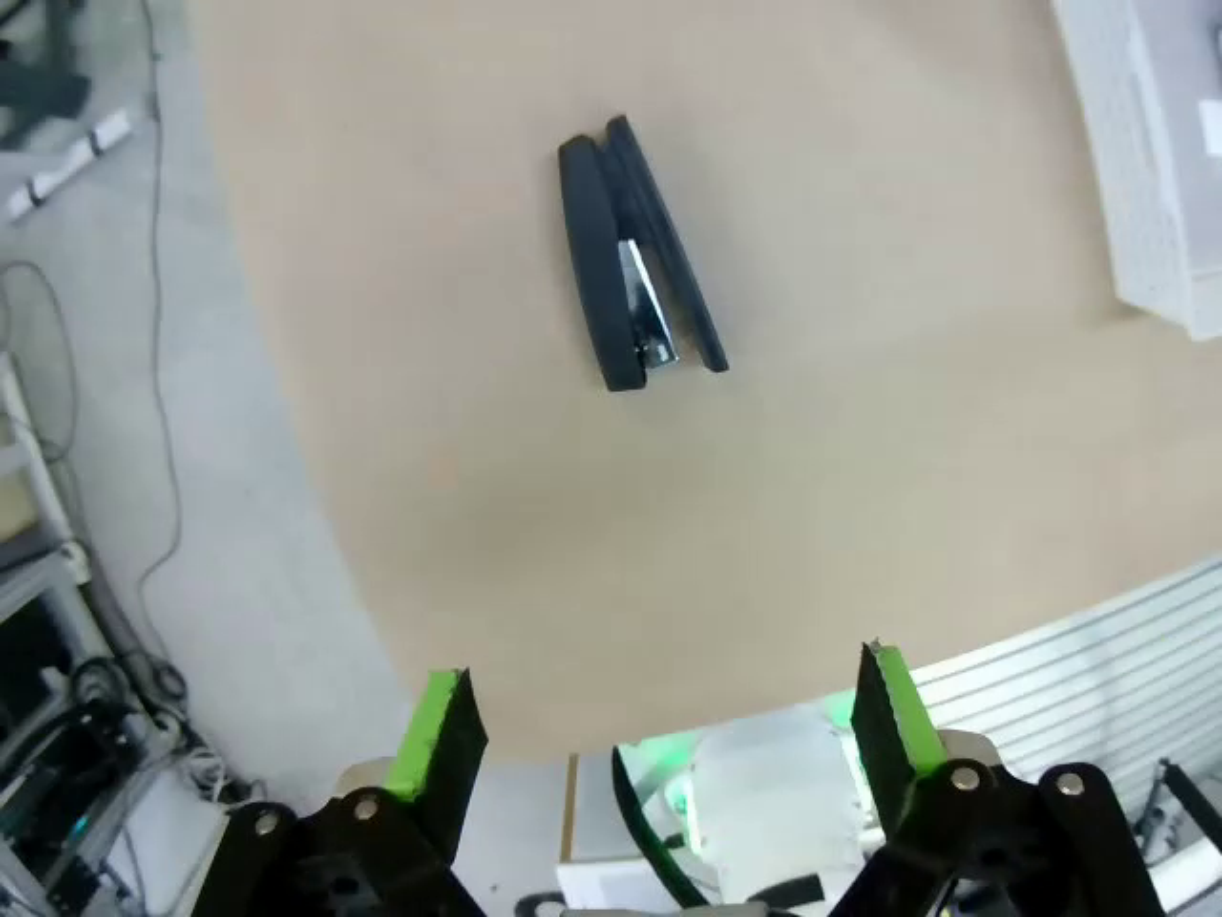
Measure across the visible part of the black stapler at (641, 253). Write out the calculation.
Physical span ~ 4.6 cm
Opposite edges: (577, 277), (678, 241)
Span in the image = sqrt((678 - 577)**2 + (277 - 241)**2) = 107 px
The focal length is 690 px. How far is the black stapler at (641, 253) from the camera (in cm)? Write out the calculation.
Depth = focal length * physical span / span in the image = 690 * 4.6 / 107 = 29.7 cm
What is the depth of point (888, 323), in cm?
32.4
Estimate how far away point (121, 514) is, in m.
1.275
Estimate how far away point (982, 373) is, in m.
0.333
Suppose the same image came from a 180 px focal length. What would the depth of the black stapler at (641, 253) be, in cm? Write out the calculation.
Depth = focal length * physical span / span in the image = 180 * 4.6 / 107 = 7.7 cm
